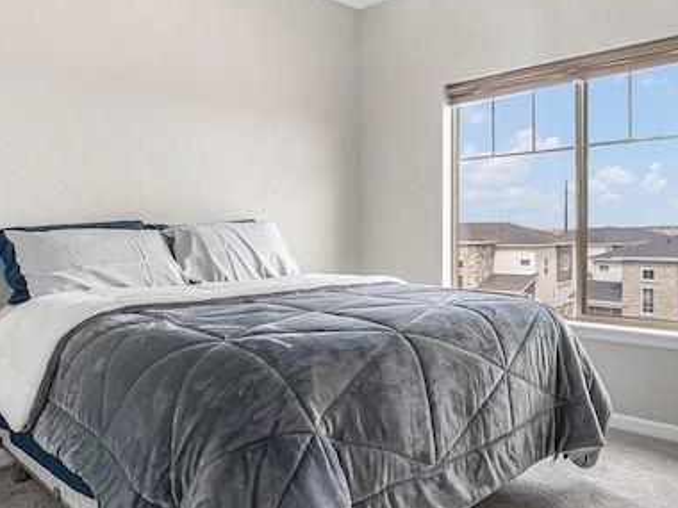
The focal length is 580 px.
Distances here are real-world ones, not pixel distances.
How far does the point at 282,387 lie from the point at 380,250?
282 cm

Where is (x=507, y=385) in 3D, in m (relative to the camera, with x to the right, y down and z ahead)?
(0.54, 0.42, 1.79)

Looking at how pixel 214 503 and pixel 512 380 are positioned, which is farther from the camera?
pixel 512 380

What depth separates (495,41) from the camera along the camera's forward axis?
3.34m

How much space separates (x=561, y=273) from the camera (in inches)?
125

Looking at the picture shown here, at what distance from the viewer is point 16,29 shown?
2842mm

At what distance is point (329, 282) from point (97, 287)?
0.93 meters

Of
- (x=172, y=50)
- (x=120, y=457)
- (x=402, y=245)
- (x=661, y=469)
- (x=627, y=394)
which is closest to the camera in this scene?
(x=120, y=457)

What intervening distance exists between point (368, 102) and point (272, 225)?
1.32 m

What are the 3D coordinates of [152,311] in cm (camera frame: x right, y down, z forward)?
(-59, 18, 200)

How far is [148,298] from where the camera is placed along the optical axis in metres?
2.14

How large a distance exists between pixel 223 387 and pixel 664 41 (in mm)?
2612

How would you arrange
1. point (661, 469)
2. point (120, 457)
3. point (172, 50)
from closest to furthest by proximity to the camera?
1. point (120, 457)
2. point (661, 469)
3. point (172, 50)

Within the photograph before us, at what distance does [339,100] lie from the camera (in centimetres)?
412

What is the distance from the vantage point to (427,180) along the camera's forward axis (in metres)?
3.77

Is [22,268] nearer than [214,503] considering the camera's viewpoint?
No

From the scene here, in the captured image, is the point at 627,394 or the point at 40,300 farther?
the point at 627,394

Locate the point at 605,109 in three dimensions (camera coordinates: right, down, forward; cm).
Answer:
(144, -78, 294)

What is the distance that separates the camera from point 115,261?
8.81ft

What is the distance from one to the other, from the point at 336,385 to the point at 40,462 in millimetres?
1308

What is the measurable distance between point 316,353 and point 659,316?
213 cm

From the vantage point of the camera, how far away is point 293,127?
12.7 ft

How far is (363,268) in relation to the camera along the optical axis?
4.22m
